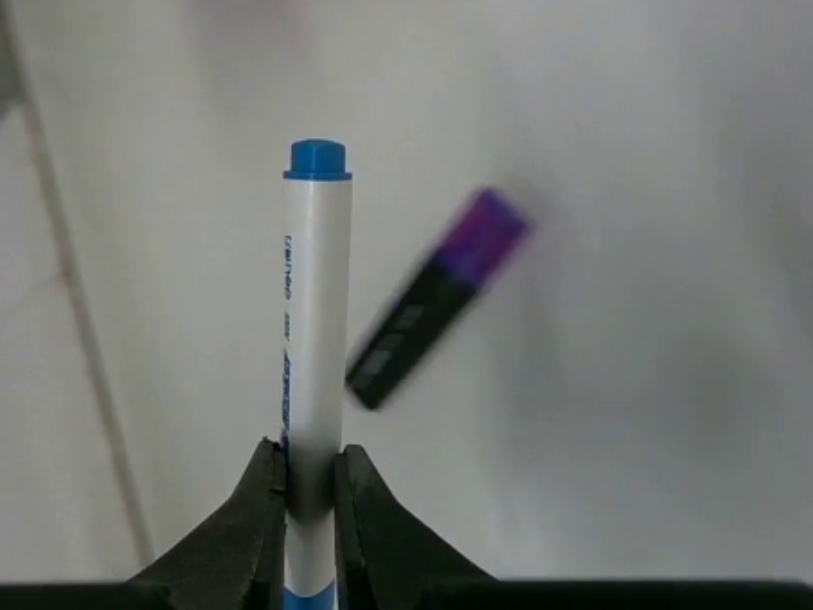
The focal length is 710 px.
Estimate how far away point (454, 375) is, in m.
0.293
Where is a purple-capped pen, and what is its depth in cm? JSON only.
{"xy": [490, 229], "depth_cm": 26.7}
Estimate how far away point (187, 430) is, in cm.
39.4
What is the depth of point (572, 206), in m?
0.261
